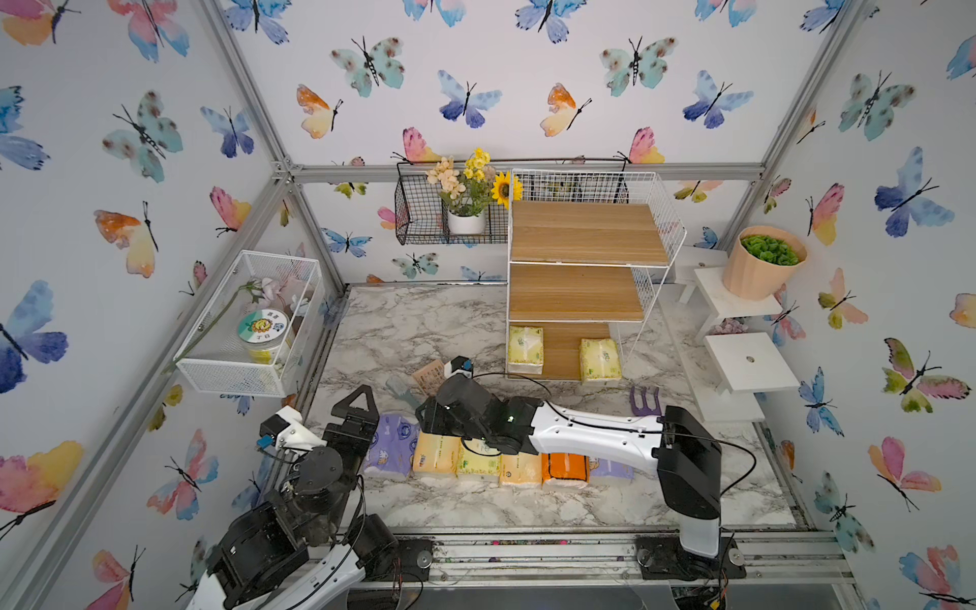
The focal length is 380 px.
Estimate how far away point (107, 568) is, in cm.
53.8
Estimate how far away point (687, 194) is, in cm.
102.5
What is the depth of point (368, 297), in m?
1.206
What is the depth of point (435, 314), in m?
1.158
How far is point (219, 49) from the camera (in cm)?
73.6
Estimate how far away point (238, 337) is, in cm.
64.8
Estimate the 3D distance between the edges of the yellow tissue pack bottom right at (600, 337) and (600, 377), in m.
0.110
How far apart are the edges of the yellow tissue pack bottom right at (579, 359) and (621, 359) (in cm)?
10.6
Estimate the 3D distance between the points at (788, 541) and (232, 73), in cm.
147.4
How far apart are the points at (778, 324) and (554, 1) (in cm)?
86.5
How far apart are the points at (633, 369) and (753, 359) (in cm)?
27.8
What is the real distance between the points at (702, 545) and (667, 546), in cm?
17.4
